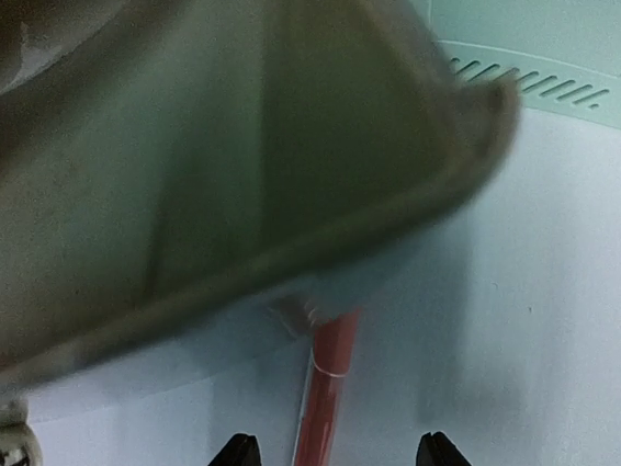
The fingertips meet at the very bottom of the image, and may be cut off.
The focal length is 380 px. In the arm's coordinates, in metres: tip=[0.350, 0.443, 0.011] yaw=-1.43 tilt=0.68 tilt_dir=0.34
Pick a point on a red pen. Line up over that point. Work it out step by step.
Red pen: pixel (323, 419)
Spot straight below the gripper: (345, 441)
Error right in the image ≈ -0.006 m
Error up in the image ≈ 0.008 m
Image right, in the arm's axes = (cos(yaw), sin(yaw)) = (cos(-1.43), sin(-1.43)) = (0.140, -0.990)
Image up, in the arm's axes = (-sin(yaw), cos(yaw)) = (0.990, 0.140)
Move = error right × image right + error up × image up = -0.006 × (0.140, -0.990) + 0.008 × (0.990, 0.140) = (0.007, 0.007) m
Target = tip + move = (0.350, 0.443) + (0.007, 0.007) = (0.357, 0.450) m
Length of the move = √(0.007² + 0.007²) = 0.010 m
Already lined up (within 0.02 m)? 0.010 < 0.02, so yes
